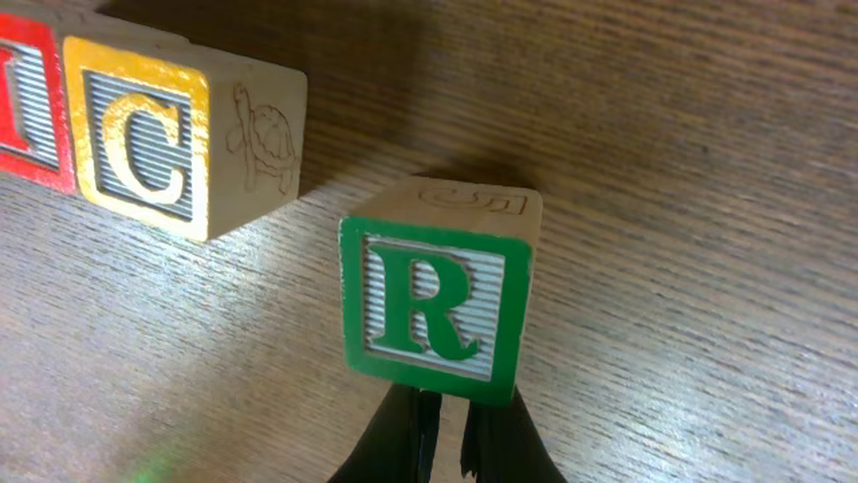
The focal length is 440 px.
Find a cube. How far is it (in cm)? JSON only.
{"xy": [439, 239], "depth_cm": 6.7}
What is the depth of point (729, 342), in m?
0.087
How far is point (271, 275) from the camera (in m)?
0.115
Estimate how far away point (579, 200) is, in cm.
8.6
